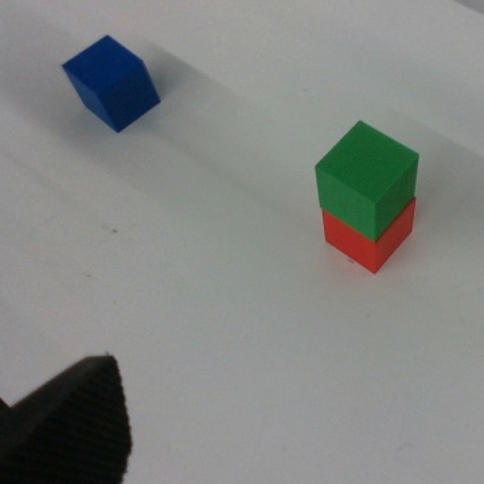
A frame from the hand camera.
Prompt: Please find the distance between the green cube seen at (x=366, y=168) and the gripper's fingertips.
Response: 29.2 cm

